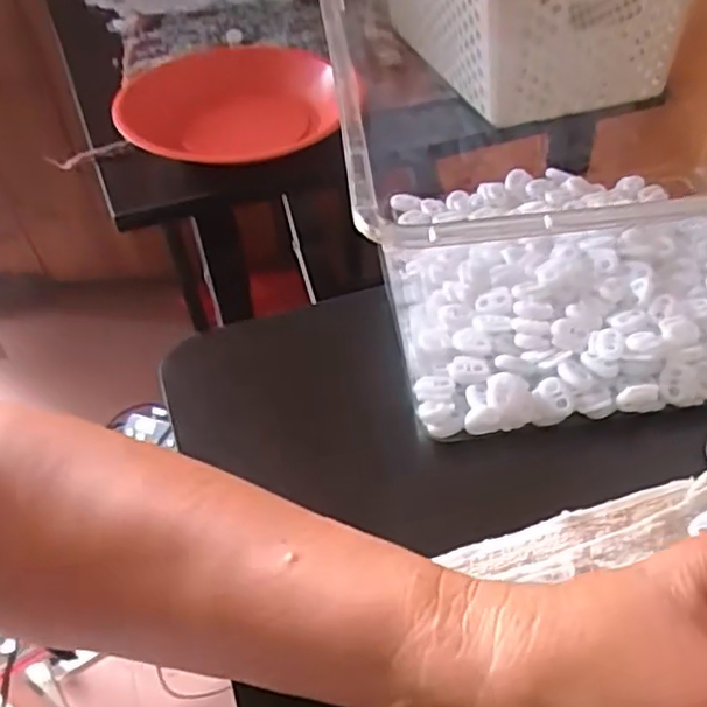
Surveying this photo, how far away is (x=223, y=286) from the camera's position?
0.65m

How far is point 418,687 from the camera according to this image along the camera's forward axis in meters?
0.21

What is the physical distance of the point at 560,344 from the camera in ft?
1.30

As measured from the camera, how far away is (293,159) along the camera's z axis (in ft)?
1.93

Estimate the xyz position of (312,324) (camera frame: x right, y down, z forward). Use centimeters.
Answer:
(-2.4, -1.6, 45.0)

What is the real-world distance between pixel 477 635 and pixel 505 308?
252 mm

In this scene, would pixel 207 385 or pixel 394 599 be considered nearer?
pixel 394 599

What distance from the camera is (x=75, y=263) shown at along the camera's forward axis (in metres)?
1.67

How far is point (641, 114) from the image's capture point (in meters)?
0.65

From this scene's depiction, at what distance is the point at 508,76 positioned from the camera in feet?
1.99

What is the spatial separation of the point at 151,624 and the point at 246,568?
5.4 cm

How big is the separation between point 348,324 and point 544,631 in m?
0.27

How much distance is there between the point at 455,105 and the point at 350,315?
301 millimetres

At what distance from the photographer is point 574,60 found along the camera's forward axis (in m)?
0.60

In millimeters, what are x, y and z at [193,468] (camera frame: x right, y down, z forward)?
(-59, 43, 283)

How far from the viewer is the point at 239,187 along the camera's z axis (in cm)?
61.8

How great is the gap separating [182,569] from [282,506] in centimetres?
3.9

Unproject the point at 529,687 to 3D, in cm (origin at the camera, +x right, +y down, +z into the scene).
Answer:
(4.7, 9.0, 19.0)

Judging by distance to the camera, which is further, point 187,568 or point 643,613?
point 187,568

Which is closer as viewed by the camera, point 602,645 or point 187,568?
point 602,645

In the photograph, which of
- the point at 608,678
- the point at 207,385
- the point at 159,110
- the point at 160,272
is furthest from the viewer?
the point at 160,272

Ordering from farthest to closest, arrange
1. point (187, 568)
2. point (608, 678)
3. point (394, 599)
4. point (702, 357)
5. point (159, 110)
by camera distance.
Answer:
point (159, 110), point (702, 357), point (187, 568), point (394, 599), point (608, 678)

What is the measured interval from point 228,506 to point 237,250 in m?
0.39
